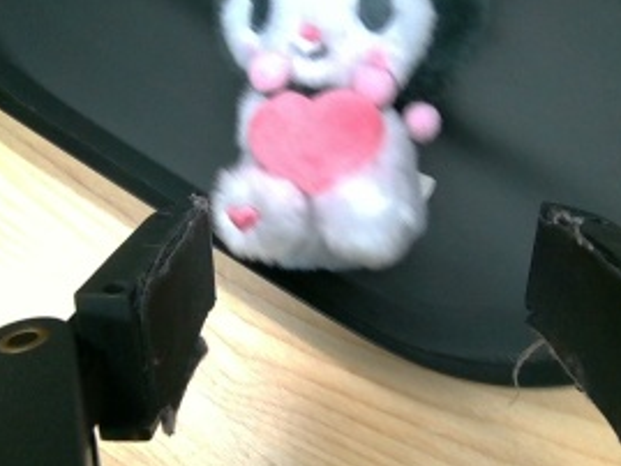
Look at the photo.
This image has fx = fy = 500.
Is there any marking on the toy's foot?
Yes, one foot has a small pink heart on it.
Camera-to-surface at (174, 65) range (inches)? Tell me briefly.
Roughly 6.8 in from the viewpoint.
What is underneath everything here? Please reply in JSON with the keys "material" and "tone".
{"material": "wood", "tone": "light"}
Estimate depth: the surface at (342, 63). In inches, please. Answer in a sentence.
The depth is 4.7 in.
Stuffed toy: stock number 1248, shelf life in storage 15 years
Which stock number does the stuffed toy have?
1248
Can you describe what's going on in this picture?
A fluffy stuffed toy, mostly white with pink details, sits on a black tray with a raised rim. The tray rests on a light wooden surface, and the dark jaws of a gripper show at the left and right edges.
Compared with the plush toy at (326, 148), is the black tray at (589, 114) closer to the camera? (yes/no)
No
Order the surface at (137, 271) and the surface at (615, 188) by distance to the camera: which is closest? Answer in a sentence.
The surface at (137, 271) sits closer.
